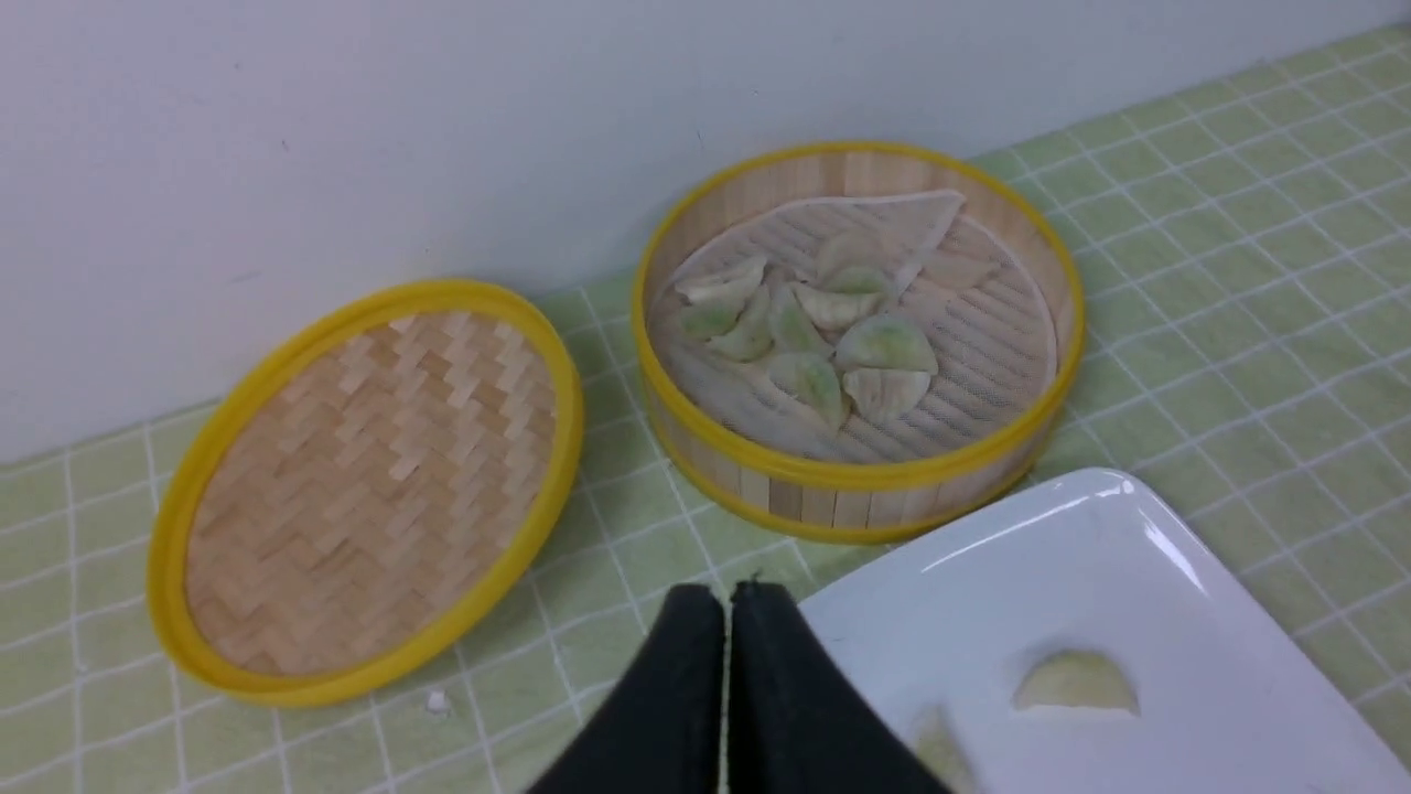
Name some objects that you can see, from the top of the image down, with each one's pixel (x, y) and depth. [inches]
dumpling: [851, 247], 25.3 in
dumpling: [954, 272], 24.5 in
dumpling: [849, 279], 24.2 in
dumpling: [736, 282], 24.1 in
dumpling: [832, 311], 23.4 in
dumpling: [702, 321], 23.2 in
dumpling: [792, 329], 23.2 in
dumpling: [750, 339], 23.0 in
dumpling: [883, 341], 22.8 in
dumpling: [808, 378], 22.2 in
dumpling: [880, 396], 22.1 in
woven bamboo steamer lid: [376, 484], 22.5 in
round bamboo steamer basket: [773, 489], 20.7 in
white plastic tray: [954, 617], 20.5 in
dumpling: [1079, 678], 18.9 in

